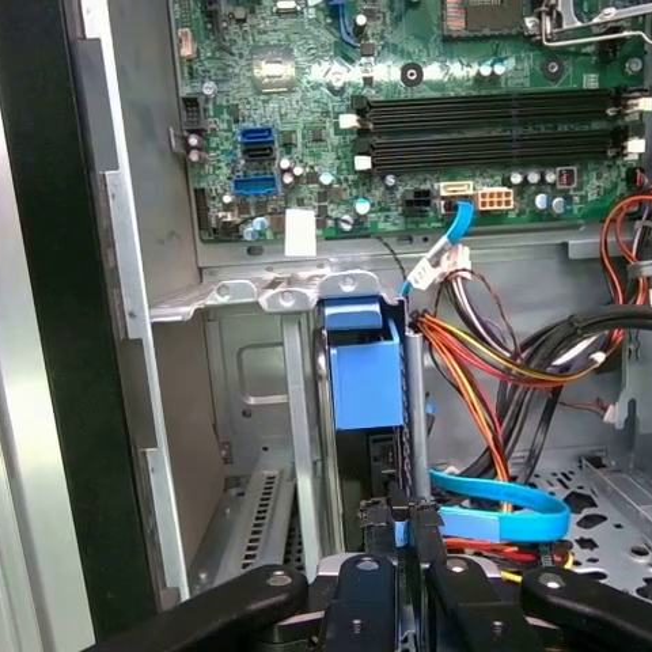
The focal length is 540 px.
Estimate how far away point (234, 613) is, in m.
0.09
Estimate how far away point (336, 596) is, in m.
0.10
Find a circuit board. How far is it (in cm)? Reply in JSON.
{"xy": [276, 74], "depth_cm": 27.5}
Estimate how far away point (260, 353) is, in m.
0.32
